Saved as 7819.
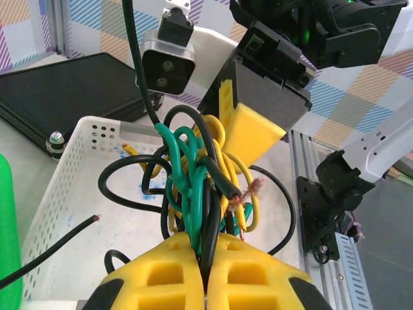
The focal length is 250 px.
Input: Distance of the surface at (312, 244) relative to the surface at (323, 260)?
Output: Taking depth into account, the surface at (323, 260) and the surface at (312, 244) are 3.2 cm apart.
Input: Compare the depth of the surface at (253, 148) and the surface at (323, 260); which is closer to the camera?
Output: Between the surface at (323, 260) and the surface at (253, 148), the nearer to the camera turns out to be the surface at (253, 148).
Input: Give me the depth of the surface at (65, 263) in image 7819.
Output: The surface at (65, 263) in image 7819 has a depth from the camera of 33.3 cm.
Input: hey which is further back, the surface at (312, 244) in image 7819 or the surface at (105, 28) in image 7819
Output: Between the surface at (312, 244) in image 7819 and the surface at (105, 28) in image 7819, the object deeper in the scene is the surface at (105, 28) in image 7819.
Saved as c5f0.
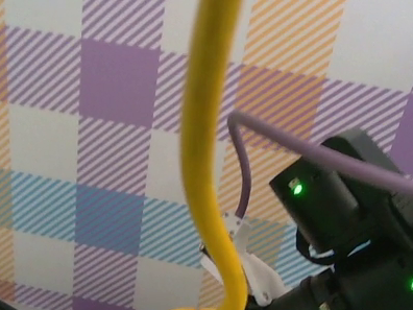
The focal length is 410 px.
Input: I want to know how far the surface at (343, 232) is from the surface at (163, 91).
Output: The distance separating the surface at (343, 232) and the surface at (163, 91) is roughly 27.4 cm.
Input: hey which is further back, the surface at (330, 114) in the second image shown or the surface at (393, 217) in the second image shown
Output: Between the surface at (330, 114) in the second image shown and the surface at (393, 217) in the second image shown, the greater distance from the camera belongs to the surface at (330, 114) in the second image shown.
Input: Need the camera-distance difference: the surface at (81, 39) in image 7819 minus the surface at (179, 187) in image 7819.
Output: How much farther the surface at (81, 39) in image 7819 is than the surface at (179, 187) in image 7819 from the camera: 65.2 cm.
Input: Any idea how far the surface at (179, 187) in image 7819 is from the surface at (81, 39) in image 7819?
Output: A string stretched from the surface at (179, 187) in image 7819 to the surface at (81, 39) in image 7819 would measure 82.1 cm.
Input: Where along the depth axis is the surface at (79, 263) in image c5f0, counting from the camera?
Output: The picture puts the surface at (79, 263) in image c5f0 at a depth of 54.4 cm.
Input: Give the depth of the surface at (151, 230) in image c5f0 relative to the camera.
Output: The surface at (151, 230) in image c5f0 lies at roughly 51.5 cm from the camera.
